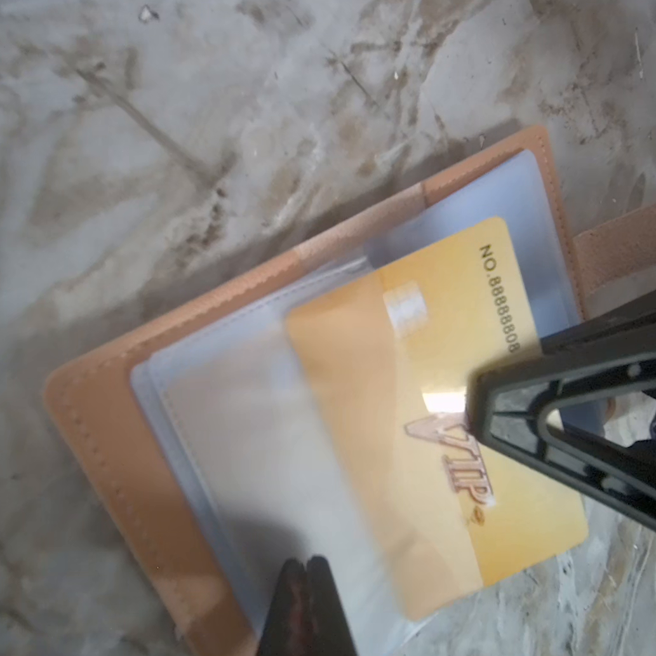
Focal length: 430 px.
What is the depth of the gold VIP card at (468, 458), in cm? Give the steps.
Real span ~ 7.9 cm
Endpoints: (390, 264), (515, 572)
Span in pixels = sqrt((515 - 390)**2 + (572 - 264)**2) = 332 px
Distance = focal length * real span / span in pixels = 430 * 7.9 / 332 = 10.2 cm
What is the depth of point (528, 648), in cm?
14.6
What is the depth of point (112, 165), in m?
0.088
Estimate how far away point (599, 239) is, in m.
0.137
